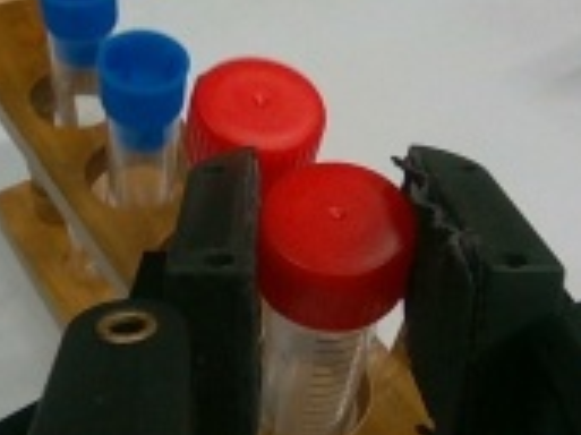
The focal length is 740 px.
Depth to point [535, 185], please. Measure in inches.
11.7 inches
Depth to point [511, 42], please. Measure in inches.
14.1 inches
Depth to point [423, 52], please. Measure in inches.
13.6 inches
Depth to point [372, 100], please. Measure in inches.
12.6 inches
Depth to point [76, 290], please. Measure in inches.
8.7 inches
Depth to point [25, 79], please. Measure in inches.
7.0 inches
